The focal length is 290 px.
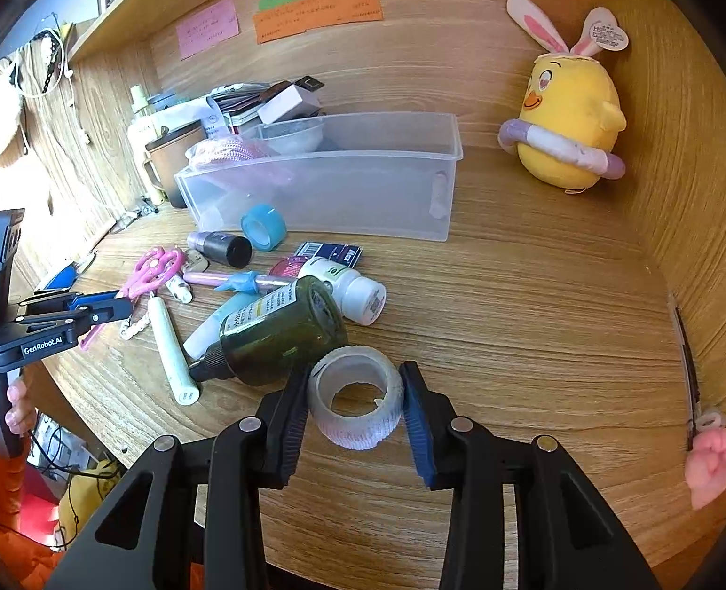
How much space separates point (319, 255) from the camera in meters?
0.213

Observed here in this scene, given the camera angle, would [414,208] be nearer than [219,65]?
Yes

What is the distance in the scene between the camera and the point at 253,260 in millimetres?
232

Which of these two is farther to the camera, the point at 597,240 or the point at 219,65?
the point at 219,65

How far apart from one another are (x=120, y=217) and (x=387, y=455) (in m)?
0.574

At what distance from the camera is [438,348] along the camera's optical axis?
0.154 meters

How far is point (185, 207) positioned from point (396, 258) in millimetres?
325

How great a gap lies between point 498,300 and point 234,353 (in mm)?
156

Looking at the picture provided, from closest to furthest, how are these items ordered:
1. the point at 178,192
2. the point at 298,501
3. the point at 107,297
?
the point at 298,501, the point at 107,297, the point at 178,192

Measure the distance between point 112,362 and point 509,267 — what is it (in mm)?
319

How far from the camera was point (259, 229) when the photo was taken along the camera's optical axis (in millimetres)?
222

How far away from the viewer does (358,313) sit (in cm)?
15.4

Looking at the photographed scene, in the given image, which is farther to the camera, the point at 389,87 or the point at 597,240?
the point at 389,87

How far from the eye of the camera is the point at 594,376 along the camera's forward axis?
123mm

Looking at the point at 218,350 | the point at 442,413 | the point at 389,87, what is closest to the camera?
the point at 442,413

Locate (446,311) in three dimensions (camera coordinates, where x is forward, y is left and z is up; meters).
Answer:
(0.172, -0.051, -0.010)

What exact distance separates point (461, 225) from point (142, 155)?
0.476 m

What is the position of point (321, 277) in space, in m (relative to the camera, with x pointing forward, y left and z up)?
(0.162, 0.023, 0.010)

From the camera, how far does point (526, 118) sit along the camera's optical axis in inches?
9.47

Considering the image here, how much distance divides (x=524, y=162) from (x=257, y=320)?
33.4 cm

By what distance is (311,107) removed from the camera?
0.367 metres

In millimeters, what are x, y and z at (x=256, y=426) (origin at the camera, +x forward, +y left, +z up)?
(71, 29, -37)

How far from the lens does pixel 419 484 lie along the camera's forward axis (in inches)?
4.11
